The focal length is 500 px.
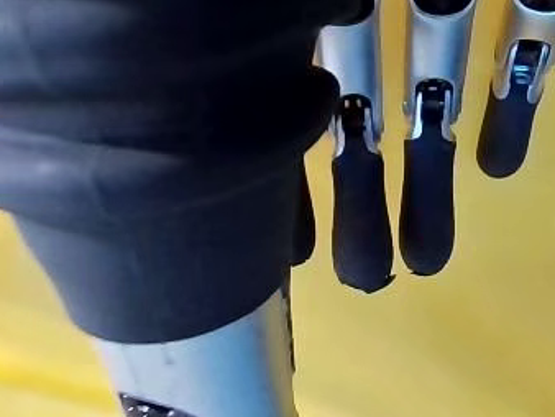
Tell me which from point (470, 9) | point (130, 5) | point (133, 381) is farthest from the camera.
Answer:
point (470, 9)

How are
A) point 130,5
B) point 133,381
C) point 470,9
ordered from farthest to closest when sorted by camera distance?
point 470,9 → point 133,381 → point 130,5

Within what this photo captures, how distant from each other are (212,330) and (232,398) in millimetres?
12

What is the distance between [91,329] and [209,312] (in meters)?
0.015

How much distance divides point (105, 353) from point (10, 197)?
0.024 meters

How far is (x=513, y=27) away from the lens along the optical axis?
112 mm

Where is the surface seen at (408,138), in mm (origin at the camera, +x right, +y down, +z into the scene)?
(35, -19, 127)

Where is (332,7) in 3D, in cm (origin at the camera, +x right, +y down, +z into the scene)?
(0.6, -2.3, 5.6)

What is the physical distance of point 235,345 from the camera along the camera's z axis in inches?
2.65

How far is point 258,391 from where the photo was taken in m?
0.072

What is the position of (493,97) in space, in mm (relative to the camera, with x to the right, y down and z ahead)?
(57, -30, 124)

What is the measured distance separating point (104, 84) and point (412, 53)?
88 millimetres

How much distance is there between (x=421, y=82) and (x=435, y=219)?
3.7 cm

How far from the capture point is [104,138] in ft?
0.175

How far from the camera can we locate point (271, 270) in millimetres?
66

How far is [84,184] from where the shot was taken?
5.4 centimetres

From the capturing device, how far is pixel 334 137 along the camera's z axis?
0.428 ft

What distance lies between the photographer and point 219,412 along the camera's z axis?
0.233 ft

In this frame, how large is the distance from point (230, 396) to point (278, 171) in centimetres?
3.3

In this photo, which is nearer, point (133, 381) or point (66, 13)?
point (66, 13)

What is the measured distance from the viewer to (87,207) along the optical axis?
5.5 centimetres

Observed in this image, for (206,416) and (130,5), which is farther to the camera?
(206,416)

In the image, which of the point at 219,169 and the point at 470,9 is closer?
the point at 219,169
